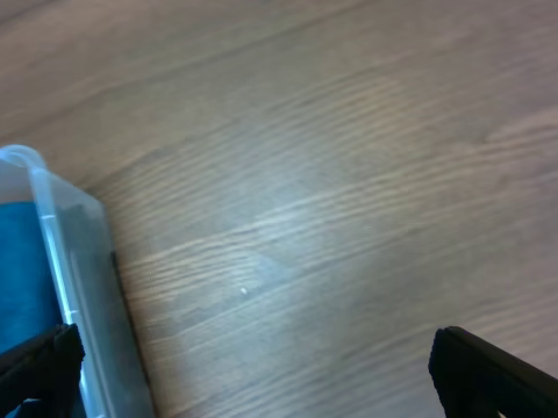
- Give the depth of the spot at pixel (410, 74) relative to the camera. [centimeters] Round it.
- approximately 44 centimetres
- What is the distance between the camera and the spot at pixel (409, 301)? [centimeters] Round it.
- approximately 40 centimetres
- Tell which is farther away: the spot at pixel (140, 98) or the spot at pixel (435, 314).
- the spot at pixel (140, 98)
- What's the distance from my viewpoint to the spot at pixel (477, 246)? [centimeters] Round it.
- approximately 40 centimetres
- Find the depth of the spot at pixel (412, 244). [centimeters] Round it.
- approximately 41 centimetres
